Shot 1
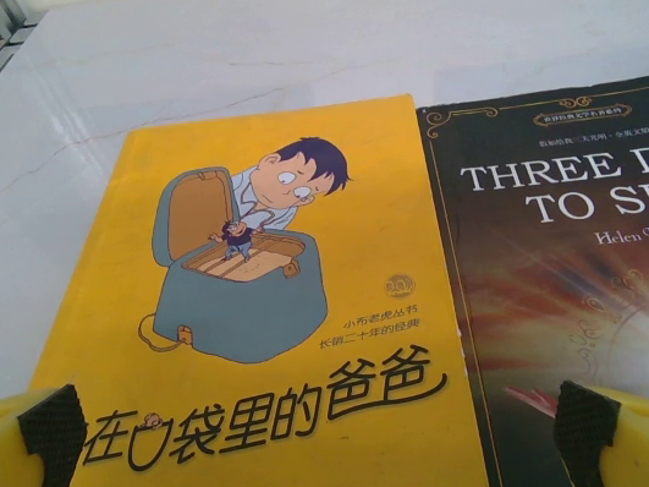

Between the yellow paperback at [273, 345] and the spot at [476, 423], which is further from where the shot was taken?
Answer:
yellow paperback at [273, 345]
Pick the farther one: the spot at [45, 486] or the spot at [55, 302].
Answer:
spot at [55, 302]
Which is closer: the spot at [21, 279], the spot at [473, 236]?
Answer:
spot at [473, 236]
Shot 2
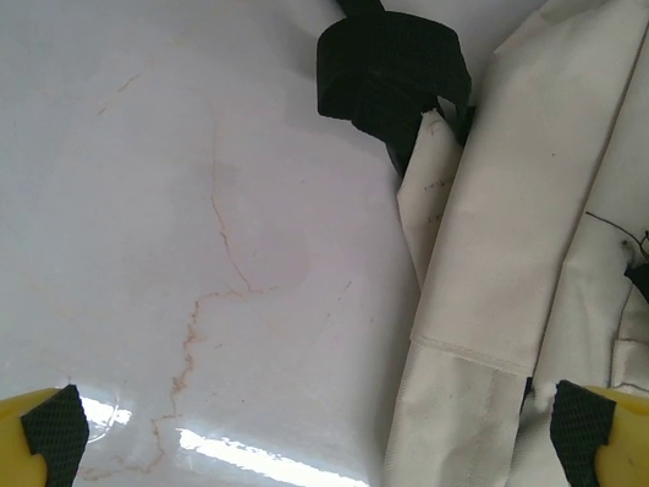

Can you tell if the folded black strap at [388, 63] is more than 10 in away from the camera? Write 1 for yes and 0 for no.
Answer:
0
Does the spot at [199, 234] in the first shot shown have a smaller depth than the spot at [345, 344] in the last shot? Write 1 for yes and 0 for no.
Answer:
1
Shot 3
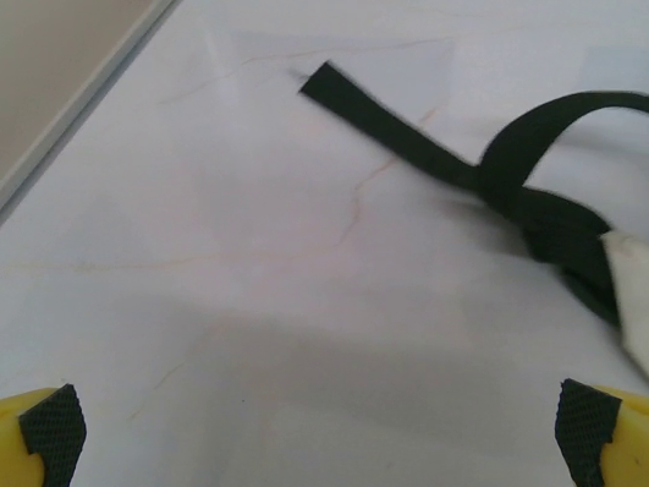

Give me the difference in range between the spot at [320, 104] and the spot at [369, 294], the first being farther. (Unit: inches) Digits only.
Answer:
2.8
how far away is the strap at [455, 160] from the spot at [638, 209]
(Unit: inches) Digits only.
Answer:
3.0
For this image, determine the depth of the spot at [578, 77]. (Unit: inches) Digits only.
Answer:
10.0
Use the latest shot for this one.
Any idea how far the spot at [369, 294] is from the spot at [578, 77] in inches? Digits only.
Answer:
6.6
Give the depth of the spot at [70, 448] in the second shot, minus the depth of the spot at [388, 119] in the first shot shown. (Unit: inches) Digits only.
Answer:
-5.0
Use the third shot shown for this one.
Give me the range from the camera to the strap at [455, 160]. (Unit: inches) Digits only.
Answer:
9.0
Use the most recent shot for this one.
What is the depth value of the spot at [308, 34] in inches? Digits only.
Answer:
12.3
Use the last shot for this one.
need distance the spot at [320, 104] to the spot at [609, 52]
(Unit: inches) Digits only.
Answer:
6.3
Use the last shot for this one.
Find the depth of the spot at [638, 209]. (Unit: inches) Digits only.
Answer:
7.9
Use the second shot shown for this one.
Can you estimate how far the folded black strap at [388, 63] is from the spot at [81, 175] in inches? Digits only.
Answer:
5.4
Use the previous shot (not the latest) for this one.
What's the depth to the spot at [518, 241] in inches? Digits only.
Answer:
8.4
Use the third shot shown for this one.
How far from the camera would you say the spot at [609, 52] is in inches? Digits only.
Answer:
10.3
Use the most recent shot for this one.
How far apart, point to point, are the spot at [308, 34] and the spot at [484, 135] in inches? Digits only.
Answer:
5.6
